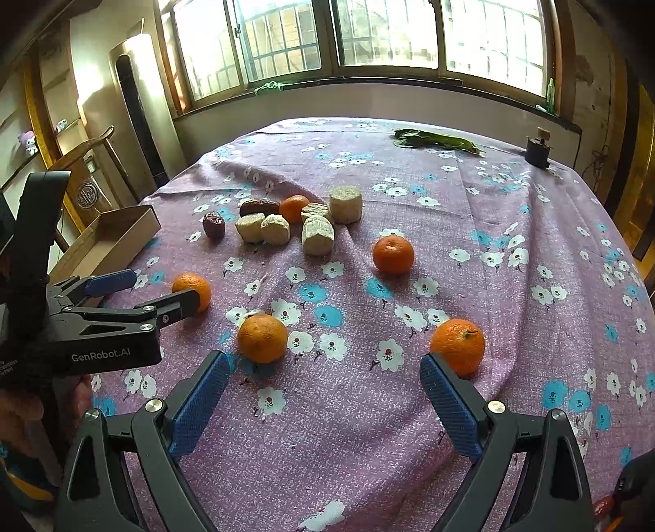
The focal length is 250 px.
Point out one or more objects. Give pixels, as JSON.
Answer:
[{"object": "small dark jar", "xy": [537, 152]}]

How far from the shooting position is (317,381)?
15.3 centimetres

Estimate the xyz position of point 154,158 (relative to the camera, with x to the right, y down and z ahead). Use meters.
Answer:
(-1.293, -0.949, 1.435)

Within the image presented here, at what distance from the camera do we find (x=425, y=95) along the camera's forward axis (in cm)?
89.0

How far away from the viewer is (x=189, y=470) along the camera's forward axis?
0.370 feet

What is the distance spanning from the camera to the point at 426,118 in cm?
97.6

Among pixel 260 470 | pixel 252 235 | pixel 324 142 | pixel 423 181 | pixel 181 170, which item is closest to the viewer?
pixel 260 470

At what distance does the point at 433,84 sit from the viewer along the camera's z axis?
83.1 cm

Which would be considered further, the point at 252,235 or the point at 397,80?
the point at 397,80

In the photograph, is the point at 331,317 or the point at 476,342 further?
the point at 331,317

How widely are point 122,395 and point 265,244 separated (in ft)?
0.687

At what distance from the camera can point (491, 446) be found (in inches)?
1.89

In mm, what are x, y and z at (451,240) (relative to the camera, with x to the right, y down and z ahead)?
(129, -43, 229)

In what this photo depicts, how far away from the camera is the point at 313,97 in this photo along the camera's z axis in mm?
1127

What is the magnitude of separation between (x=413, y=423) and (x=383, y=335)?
6.3 centimetres

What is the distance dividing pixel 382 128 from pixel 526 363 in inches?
23.27

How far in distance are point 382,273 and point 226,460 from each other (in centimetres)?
18.2

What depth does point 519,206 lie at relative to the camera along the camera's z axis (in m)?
0.230
